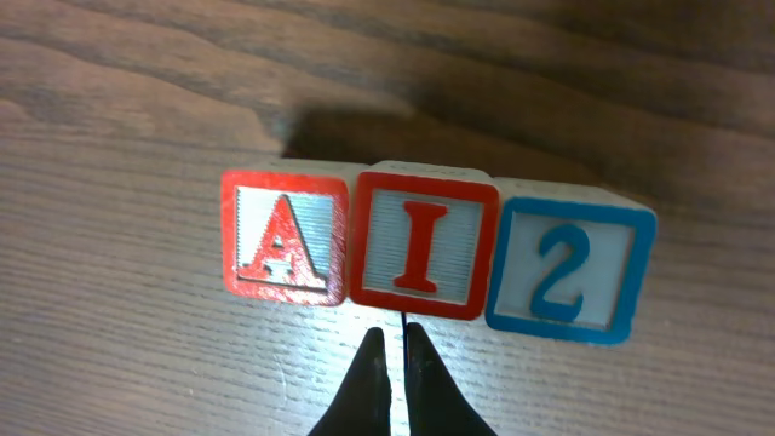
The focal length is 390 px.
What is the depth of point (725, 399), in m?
0.11
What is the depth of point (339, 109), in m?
0.11
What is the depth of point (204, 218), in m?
0.12
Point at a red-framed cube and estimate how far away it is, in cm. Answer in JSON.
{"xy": [426, 206], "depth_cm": 8.0}
